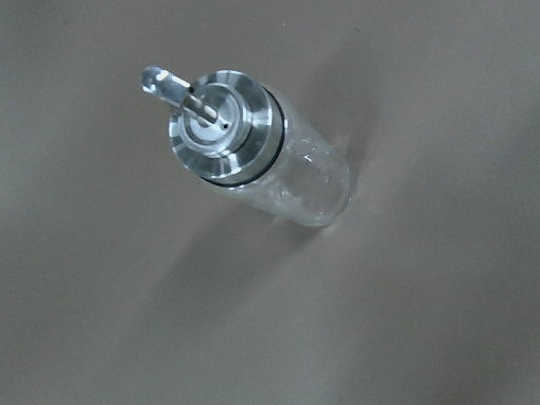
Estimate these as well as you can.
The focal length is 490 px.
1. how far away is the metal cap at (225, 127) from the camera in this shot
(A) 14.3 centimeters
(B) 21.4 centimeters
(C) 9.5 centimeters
B
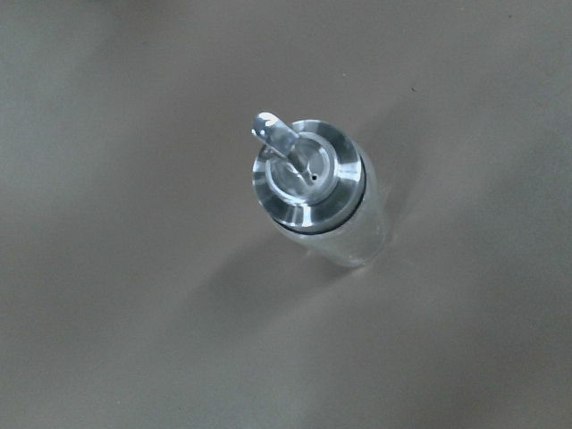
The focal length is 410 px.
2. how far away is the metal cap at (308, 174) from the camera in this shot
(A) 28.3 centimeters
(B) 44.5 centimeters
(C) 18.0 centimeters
C
